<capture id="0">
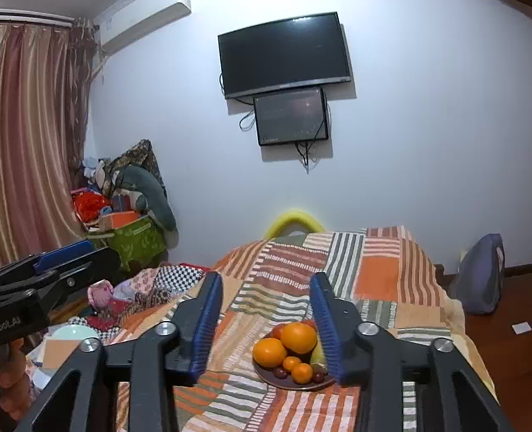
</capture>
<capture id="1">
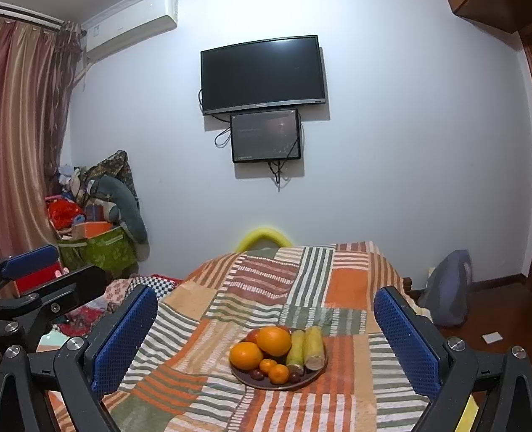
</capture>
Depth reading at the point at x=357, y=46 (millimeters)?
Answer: 1263 mm
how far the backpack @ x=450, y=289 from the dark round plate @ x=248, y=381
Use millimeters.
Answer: 1336 mm
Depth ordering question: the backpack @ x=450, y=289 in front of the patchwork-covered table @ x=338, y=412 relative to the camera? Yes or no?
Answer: no
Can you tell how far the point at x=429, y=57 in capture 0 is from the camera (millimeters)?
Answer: 1056 mm
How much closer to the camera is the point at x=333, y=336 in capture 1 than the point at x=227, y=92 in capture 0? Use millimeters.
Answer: 870 mm
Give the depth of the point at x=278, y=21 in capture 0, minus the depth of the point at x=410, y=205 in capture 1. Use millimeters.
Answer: -232 mm
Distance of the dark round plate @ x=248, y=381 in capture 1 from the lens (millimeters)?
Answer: 399 mm
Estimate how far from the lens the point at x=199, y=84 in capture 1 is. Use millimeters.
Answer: 1483 mm
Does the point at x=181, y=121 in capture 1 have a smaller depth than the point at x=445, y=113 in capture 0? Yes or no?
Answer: no
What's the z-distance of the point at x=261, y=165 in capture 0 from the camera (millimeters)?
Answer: 1539 mm
